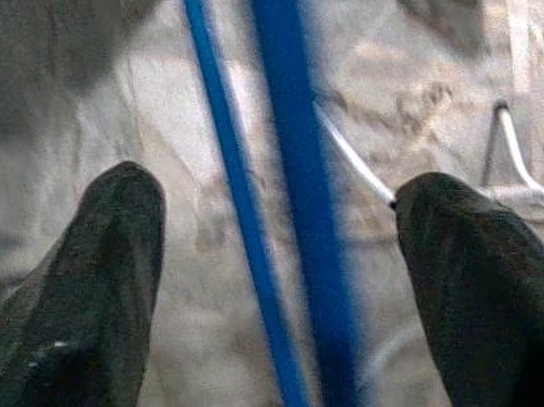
Q: Please estimate how far the surface at 134,42 lies from the surface at 521,58. Measure in millimeters.
A: 895 mm
Q: Distance from the surface at 370,62 to the surface at 75,11 (millimeters)?
A: 536 mm
Q: ok so the surface at 75,11 and the surface at 370,62, which one is further away from the camera in this shot
A: The surface at 370,62
Q: how far apart the surface at 506,42 and the surface at 63,113
Measure in millimeters.
A: 970 mm
Q: please estimate depth for the surface at 63,113
Measure in millimeters.
A: 731 mm
Q: What distance separates the surface at 134,42 from the camera (millimeters)?
A: 780 mm
Q: So how far away from us is the surface at 506,42 in this picture (millimeters)?
A: 1204 mm
